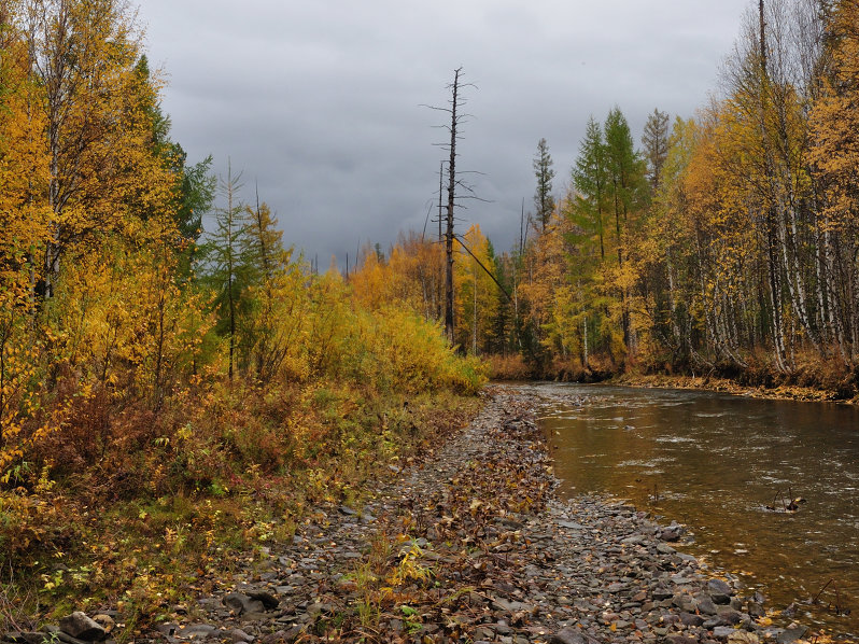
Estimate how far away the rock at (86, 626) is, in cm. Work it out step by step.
Edge pixels: (62, 617), (104, 639)
Real size ≈ 34.7 cm
Size in pixels = sqrt((104 - 62)^2 + (639 - 617)^2) = 47 px
Focal length ≈ 600 px
Depth = focal length * real size / size in pixels = 600 * 34.7 / 47 = 443.0 cm
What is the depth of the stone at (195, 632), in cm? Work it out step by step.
Edge pixels: (175, 631), (220, 631)
Real size ≈ 36.0 cm
Size in pixels = 220 - 175 = 45 px
Depth = focal length * real size / size in pixels = 600 * 36.0 / 45 = 480.0 cm
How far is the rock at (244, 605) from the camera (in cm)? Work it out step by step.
Edge pixels: (224, 597), (263, 612)
Real size ≈ 38.2 cm
Size in pixels = sqrt((263 - 224)^2 + (612 - 597)^2) = 42 px
Depth = focal length * real size / size in pixels = 600 * 38.2 / 42 = 545.7 cm
